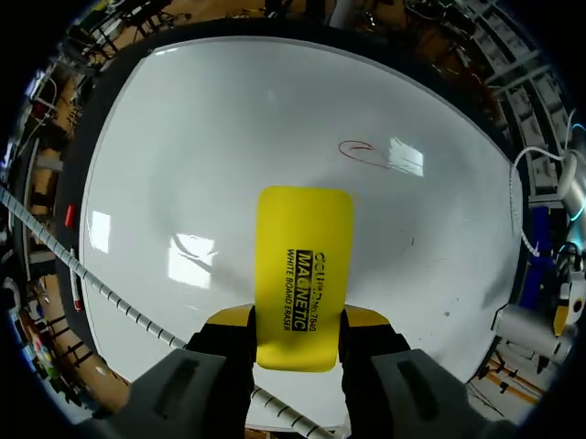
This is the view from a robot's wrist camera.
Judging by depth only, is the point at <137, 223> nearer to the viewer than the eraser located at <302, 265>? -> no
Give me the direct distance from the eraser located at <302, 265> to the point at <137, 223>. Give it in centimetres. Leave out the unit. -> 19.5
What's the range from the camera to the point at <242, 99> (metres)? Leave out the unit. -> 0.172
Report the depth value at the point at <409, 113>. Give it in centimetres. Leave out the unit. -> 18.9
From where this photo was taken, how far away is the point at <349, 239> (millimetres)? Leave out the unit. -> 89
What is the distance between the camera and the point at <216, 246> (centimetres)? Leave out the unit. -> 17.0
